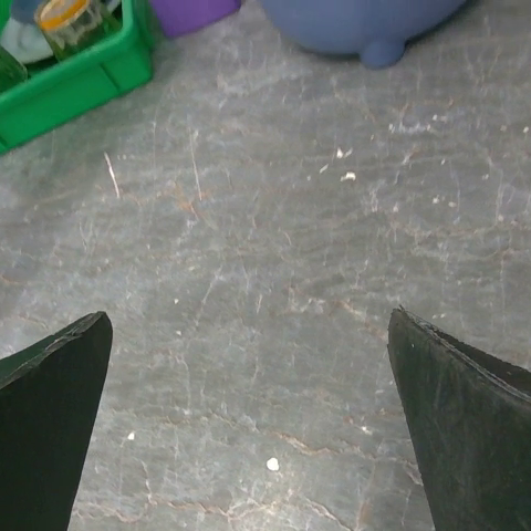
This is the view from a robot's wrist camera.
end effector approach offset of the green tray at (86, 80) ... 37.6 cm
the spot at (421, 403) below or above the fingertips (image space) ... below
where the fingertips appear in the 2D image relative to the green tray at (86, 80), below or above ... below
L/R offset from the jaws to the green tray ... left 16.7 cm
